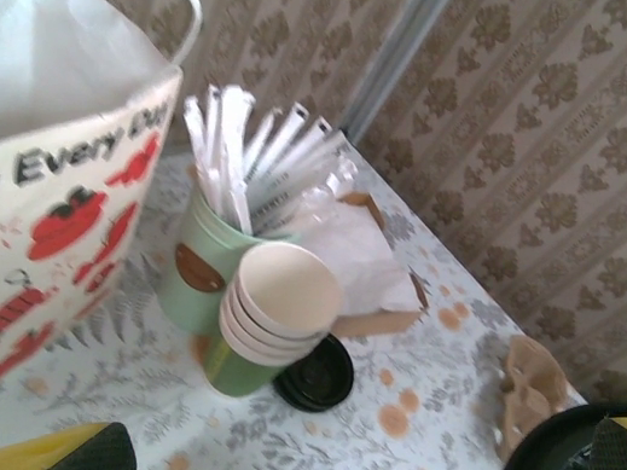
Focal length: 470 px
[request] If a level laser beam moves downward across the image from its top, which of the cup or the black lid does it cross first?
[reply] the cup
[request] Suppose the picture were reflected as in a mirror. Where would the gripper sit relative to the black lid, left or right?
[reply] left
